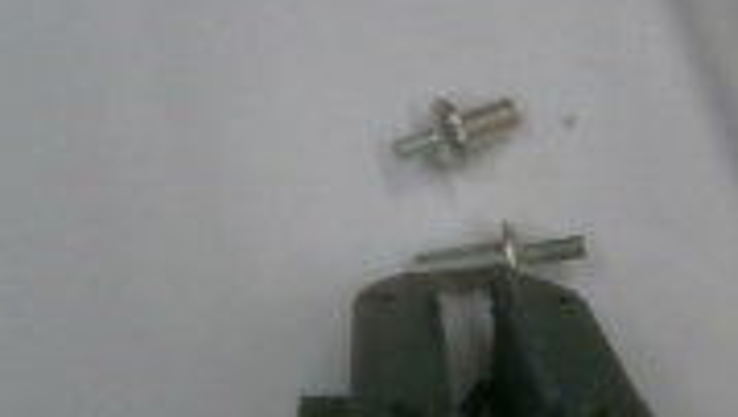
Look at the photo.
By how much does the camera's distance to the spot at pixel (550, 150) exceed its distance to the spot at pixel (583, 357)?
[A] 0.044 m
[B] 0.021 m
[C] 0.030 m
A
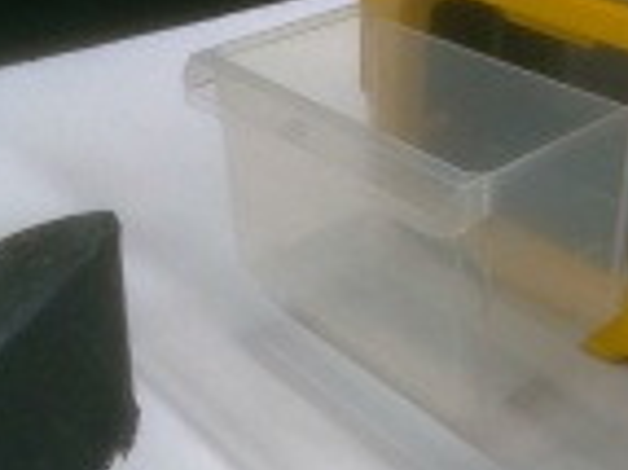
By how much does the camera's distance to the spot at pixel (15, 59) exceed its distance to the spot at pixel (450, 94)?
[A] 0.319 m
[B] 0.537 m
A
